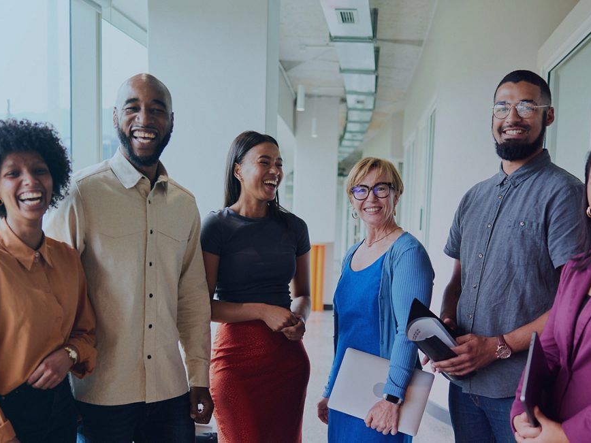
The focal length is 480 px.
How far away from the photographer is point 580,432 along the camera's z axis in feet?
3.39

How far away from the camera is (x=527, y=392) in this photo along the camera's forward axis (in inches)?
42.0

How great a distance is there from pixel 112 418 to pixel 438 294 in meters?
3.01

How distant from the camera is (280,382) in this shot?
1975 mm

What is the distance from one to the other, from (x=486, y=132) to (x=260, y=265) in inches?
87.4

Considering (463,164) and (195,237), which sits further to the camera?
(463,164)

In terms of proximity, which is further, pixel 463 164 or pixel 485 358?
pixel 463 164

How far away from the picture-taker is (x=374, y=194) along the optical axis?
5.89ft

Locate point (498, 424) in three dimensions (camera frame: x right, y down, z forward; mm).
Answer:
(665, 668, 1521)

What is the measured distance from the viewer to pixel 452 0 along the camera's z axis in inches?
156

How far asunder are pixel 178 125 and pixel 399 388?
218 centimetres

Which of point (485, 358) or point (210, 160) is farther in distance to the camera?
point (210, 160)

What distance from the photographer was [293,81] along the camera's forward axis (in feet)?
26.3

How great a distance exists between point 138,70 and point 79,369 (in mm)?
3276

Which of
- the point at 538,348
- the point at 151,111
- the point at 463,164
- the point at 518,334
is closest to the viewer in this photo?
the point at 538,348

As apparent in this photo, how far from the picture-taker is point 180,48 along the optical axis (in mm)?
3035

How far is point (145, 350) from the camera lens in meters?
1.68

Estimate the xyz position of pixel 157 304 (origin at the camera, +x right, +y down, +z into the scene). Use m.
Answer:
(-0.48, 0.29, 1.70)

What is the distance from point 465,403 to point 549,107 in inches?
41.6

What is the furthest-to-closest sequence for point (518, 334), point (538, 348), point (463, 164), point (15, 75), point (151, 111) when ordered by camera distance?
1. point (463, 164)
2. point (15, 75)
3. point (151, 111)
4. point (518, 334)
5. point (538, 348)

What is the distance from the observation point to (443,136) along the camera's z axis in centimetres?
380

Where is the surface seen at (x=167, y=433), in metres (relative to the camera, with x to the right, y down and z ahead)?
(-0.45, 0.76, 1.74)

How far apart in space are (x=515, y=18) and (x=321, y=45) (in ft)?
10.7
